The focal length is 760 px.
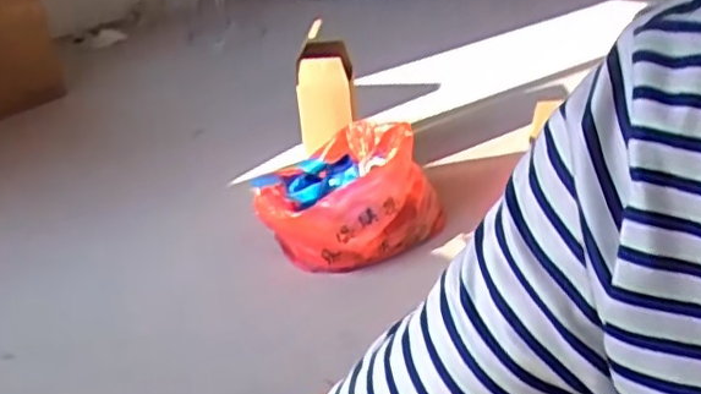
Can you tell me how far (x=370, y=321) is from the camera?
5.691 ft

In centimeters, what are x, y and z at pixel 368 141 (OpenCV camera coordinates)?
(4.1, -12.5, 171.1)

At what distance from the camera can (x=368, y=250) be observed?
5.349ft

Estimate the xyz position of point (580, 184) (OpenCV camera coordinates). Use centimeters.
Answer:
(7.1, -0.4, 23.6)

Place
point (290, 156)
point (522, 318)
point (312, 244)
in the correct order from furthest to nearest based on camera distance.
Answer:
point (290, 156)
point (312, 244)
point (522, 318)

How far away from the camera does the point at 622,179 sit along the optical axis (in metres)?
0.23

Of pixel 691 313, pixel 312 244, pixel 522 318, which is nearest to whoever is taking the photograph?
pixel 691 313

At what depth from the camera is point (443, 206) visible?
1789mm

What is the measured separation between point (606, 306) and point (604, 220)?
0.085 feet

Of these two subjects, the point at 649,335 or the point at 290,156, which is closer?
the point at 649,335

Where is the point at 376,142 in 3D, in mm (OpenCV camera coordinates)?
(58, -123, 1714)

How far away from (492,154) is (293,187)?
0.60m

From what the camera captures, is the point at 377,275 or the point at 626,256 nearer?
the point at 626,256

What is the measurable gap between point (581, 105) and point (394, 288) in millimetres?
1500

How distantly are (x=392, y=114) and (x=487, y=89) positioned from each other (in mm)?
440

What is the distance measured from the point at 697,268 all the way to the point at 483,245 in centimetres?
7.4

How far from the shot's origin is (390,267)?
167.2cm

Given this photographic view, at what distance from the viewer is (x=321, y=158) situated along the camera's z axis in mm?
1802

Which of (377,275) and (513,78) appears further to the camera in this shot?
(513,78)

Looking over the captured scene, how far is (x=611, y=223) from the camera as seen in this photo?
0.761 ft

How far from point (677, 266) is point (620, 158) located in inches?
1.41

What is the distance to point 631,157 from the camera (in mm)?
226

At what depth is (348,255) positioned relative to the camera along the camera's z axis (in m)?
1.62
